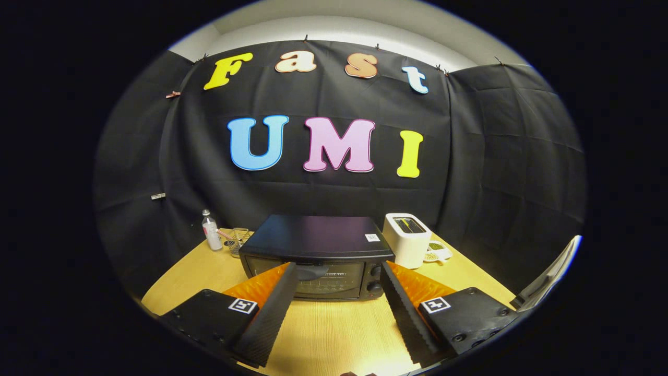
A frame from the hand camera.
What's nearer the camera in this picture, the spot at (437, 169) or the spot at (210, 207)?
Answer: spot at (210, 207)
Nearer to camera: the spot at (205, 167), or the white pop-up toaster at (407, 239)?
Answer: white pop-up toaster at (407, 239)
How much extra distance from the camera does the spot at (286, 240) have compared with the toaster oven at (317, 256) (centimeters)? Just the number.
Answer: 4.9
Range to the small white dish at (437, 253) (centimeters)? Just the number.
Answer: 52.6
